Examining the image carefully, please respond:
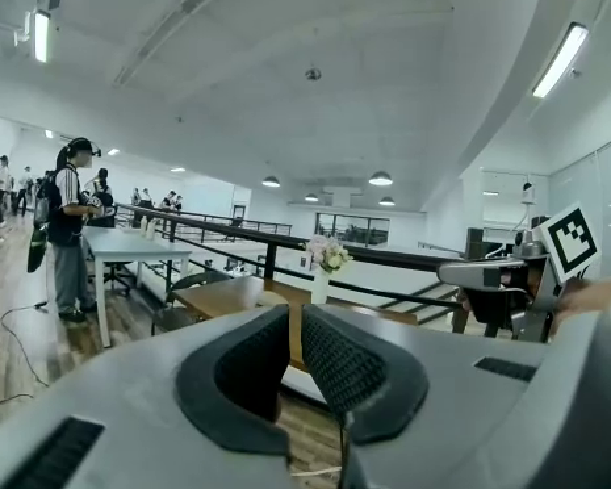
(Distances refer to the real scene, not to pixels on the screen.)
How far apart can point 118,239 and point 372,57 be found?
3742 mm

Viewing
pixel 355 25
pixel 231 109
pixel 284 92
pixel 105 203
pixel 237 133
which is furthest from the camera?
pixel 237 133

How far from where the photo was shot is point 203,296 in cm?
84.6

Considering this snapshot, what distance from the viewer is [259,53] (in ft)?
6.592

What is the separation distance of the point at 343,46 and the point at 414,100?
165.1 centimetres

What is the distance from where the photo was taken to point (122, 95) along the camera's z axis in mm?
2167

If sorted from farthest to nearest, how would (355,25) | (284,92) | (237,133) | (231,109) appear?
(237,133) → (231,109) → (284,92) → (355,25)

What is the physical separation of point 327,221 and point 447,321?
4716mm

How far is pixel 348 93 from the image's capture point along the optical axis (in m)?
2.811

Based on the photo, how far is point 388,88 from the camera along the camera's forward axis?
2.549 m

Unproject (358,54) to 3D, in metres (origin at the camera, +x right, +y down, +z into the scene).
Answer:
(0.796, -2.581, 1.955)

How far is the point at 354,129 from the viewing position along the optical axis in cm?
392.3

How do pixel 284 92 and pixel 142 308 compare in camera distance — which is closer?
pixel 142 308

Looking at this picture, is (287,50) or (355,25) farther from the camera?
(287,50)

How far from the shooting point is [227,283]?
42.75 inches

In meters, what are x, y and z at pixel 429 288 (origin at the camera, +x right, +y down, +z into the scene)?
(1.442, 0.557, 2.187)

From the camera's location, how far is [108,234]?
1428 millimetres

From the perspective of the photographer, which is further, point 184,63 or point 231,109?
point 231,109

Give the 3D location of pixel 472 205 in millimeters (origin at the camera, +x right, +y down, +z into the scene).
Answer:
(2646, -496, 2620)

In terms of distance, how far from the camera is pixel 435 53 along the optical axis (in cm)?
163.0

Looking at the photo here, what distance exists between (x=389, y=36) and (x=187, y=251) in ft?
11.051

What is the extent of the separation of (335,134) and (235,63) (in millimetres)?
2750

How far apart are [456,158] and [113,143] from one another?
576.8 centimetres
